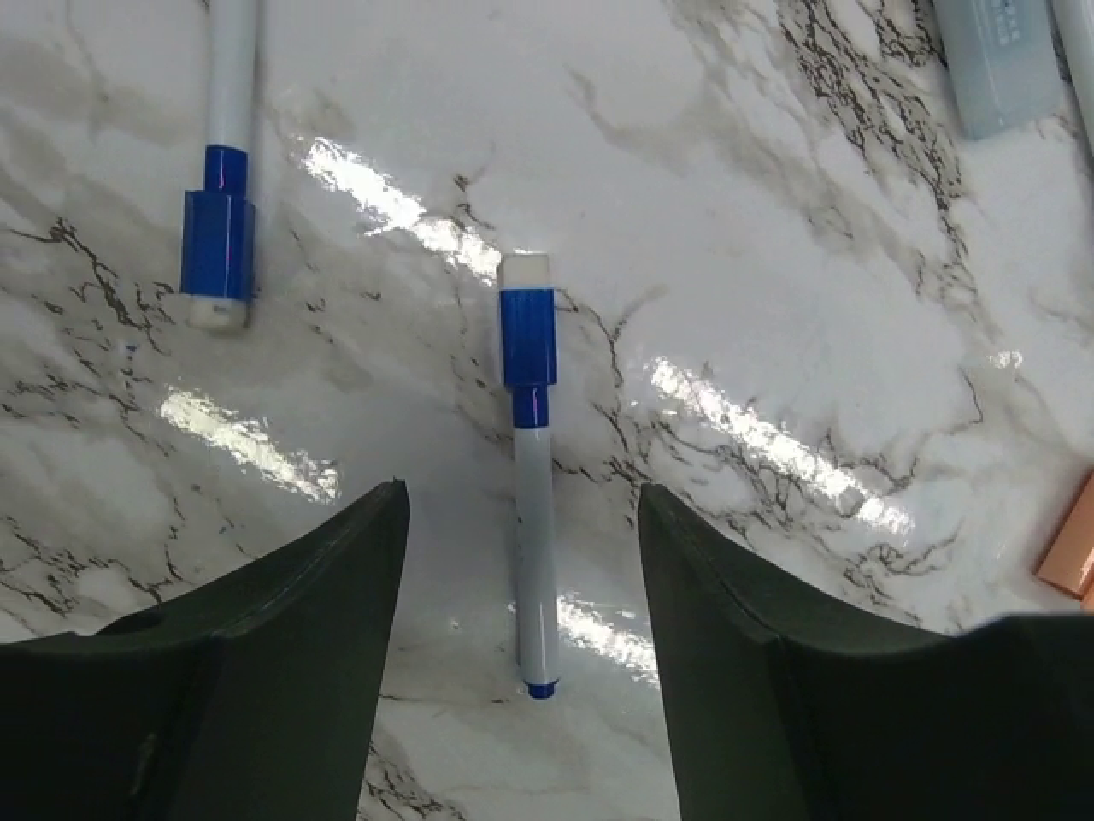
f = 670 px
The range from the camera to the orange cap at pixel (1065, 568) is 19 centimetres.
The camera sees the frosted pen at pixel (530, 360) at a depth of 16 centimetres.
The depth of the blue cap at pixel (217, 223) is 14 centimetres.
